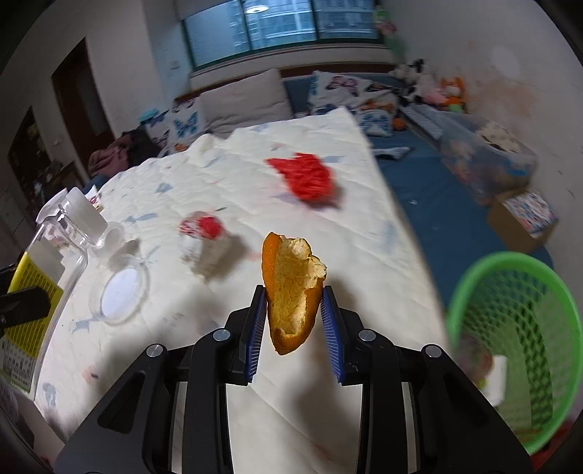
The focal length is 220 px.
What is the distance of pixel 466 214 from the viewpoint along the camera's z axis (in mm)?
606

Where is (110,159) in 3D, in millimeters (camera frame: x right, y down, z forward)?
(-1427, -592, 1247)

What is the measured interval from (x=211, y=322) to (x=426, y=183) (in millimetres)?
879

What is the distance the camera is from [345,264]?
7.80 inches

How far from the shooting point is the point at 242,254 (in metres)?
0.227

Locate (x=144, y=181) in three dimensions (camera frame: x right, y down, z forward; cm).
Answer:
(-35.9, -13.2, 44.5)

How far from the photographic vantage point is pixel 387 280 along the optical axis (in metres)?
0.177

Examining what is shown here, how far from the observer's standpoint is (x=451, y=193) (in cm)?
69.4

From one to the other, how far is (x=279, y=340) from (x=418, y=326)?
0.112 meters

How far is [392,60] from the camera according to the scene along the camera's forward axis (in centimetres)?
152.6

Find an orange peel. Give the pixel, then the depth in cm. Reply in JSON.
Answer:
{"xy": [293, 288], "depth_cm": 11.6}

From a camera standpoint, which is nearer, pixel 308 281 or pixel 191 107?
pixel 308 281

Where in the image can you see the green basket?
[510, 328]

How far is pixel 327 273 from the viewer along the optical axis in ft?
0.637

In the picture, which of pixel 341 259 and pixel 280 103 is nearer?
pixel 341 259

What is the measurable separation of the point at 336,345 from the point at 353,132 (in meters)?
0.403

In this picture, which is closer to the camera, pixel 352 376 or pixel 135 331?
pixel 352 376

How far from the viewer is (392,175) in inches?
32.42

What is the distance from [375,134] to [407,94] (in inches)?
17.52
